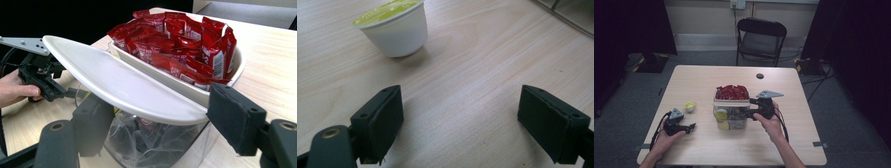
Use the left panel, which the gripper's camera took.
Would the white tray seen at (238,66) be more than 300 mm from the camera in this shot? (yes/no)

No

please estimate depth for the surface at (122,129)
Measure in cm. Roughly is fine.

17 cm

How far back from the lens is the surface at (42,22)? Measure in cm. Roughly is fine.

70 cm

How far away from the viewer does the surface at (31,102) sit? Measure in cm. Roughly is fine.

37 cm

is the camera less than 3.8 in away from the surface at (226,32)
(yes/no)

No

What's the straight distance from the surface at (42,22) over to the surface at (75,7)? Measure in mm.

171 mm

